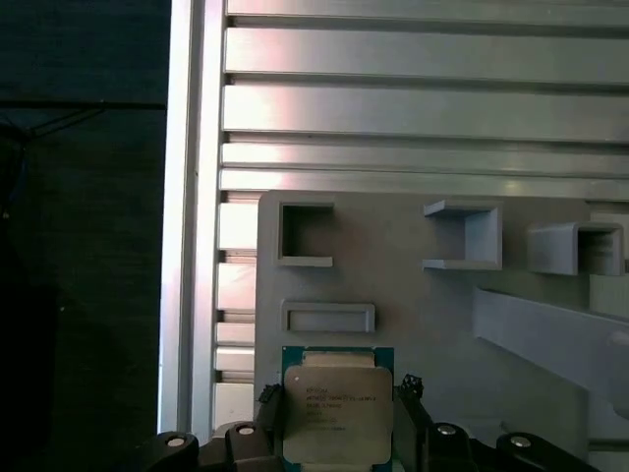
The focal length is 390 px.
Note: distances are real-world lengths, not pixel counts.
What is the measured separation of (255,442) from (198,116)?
8.73 inches

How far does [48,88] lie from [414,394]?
1365 millimetres

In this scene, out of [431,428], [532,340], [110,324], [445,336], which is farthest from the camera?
[110,324]

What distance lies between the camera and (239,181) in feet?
0.86

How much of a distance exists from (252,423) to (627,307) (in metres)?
0.27

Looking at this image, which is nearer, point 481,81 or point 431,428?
point 431,428

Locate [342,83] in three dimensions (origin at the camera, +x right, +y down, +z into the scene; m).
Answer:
(0.020, -0.108, 0.265)

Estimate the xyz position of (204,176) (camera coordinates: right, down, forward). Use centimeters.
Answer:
(-7.3, -4.3, 26.1)

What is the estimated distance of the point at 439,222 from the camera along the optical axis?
253mm

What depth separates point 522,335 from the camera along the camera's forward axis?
197 millimetres

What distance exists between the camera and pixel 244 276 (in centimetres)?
26.0

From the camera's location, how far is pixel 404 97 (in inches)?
10.26

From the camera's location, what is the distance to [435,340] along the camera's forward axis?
9.90 inches

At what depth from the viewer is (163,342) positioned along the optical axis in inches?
10.17

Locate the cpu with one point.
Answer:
(339, 419)

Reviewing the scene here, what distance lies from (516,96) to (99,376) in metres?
1.21

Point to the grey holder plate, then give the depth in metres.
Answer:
(393, 295), 0.252 metres

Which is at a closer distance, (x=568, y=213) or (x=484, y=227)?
(x=484, y=227)

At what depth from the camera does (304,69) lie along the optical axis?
26.1 centimetres
